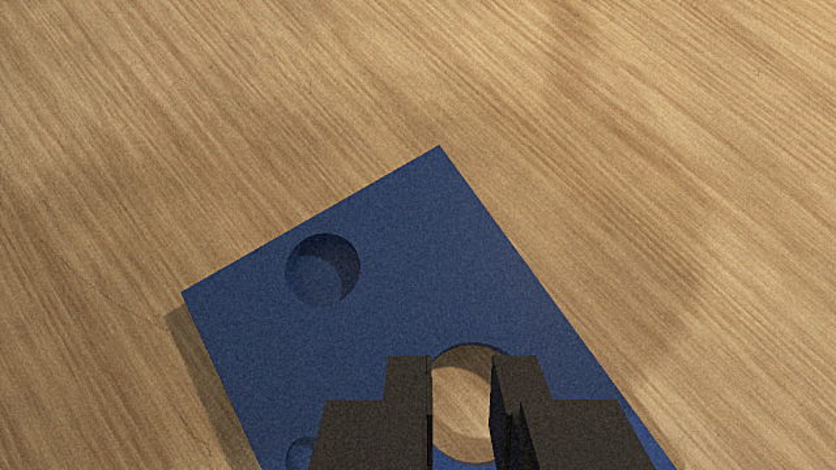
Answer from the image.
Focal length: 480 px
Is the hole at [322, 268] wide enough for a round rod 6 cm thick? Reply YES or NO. NO
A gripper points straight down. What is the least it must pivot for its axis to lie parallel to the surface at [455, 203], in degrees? 90°
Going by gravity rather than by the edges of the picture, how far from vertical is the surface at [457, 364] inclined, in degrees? 90°
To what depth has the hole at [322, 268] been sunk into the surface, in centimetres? 1 cm
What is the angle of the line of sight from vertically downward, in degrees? 19°
